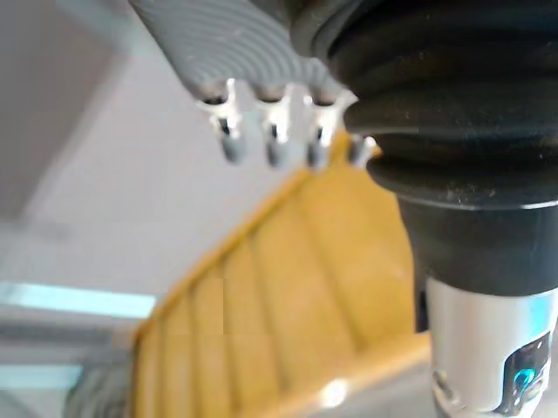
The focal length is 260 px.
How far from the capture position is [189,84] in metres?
0.10

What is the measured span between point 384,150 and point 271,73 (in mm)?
54

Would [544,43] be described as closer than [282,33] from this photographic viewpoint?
Yes

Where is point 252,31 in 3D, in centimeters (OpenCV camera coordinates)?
(-1.0, -5.4, 7.7)

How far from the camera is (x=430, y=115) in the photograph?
5.2cm

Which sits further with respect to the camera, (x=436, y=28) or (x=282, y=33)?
(x=282, y=33)

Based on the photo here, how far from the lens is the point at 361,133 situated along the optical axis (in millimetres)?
75

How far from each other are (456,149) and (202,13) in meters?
0.07

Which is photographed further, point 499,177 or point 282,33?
point 282,33

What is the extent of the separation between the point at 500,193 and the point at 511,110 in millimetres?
15

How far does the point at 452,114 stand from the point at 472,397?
0.234ft

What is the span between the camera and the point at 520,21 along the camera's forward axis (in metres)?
0.05

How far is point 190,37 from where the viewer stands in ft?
0.26

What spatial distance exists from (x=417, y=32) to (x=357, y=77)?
18mm

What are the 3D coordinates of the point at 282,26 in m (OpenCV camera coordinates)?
(-0.001, -0.052, 0.073)

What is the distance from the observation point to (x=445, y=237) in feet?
0.20

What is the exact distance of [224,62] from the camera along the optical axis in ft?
0.30

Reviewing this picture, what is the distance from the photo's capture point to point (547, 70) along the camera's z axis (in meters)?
0.05

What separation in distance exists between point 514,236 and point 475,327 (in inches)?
0.97

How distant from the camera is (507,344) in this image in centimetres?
6.1

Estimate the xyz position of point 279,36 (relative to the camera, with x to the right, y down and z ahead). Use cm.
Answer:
(-0.2, -5.3, 7.7)
